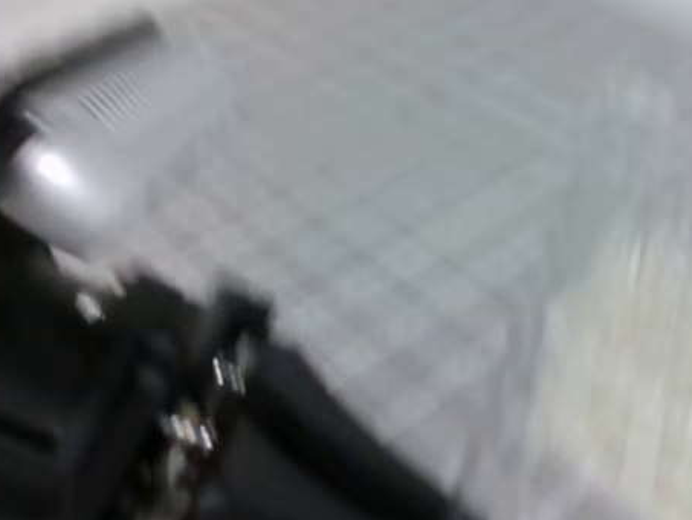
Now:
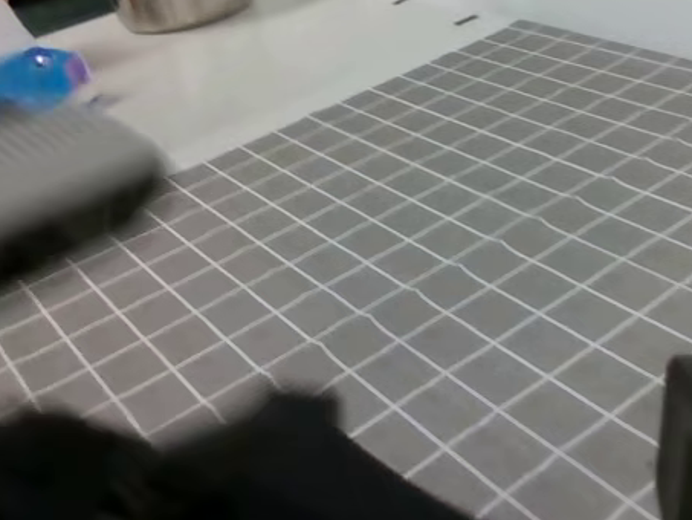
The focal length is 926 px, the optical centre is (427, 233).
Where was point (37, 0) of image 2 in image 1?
out of view
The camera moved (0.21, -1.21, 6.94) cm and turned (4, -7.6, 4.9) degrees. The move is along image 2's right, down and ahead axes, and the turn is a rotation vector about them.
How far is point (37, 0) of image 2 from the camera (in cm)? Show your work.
Same point in image 1: out of view, so can't triangulate
Depth by eye ≈ 179.1 cm
